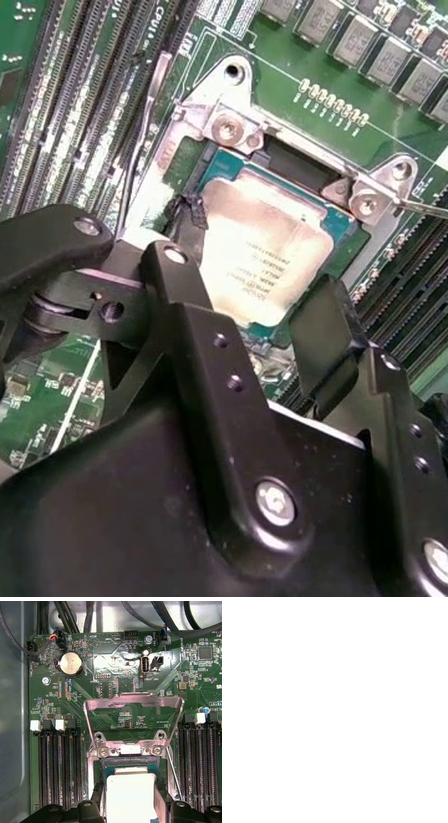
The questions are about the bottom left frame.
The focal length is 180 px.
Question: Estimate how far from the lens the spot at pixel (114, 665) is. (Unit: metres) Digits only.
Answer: 0.170

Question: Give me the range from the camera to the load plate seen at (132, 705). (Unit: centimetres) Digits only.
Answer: 16.7

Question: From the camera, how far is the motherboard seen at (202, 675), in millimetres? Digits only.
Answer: 166

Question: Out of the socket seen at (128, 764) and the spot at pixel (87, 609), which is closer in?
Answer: socket seen at (128, 764)

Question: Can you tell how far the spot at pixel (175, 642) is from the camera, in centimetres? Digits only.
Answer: 16.8

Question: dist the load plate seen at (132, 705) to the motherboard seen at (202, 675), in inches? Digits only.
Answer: 2.8

